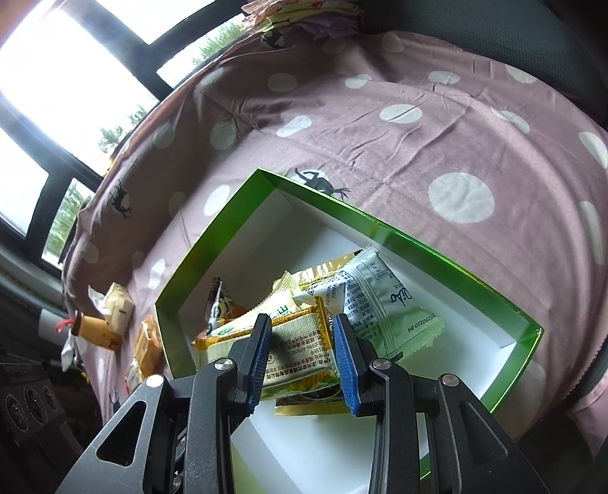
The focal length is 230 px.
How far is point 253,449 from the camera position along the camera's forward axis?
6.54 inches

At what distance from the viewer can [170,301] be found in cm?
24.3

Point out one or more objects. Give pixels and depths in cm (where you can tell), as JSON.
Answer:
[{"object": "box", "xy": [380, 224], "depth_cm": 12.9}, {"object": "white packet", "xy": [376, 300], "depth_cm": 12.3}, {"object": "small brown bottle", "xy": [91, 331]}]

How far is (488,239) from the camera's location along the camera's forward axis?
152 millimetres

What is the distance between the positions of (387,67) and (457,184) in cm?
38.8

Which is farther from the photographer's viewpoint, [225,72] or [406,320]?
[225,72]

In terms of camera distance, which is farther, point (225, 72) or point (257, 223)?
point (225, 72)

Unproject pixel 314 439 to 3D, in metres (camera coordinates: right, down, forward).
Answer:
(0.010, 0.147, 0.151)

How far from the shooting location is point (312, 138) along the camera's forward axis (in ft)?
1.11

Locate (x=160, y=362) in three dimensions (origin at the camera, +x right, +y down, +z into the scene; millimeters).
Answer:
(-227, 165, 301)

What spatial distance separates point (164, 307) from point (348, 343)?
9.41 inches

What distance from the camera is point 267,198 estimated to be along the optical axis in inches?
10.10

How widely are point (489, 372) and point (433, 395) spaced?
10.6cm

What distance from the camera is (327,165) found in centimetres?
29.0

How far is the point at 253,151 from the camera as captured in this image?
1.354ft

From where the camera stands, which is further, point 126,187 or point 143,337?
point 126,187

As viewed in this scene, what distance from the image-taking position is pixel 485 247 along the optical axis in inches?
5.95

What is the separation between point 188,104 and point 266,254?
1.586ft
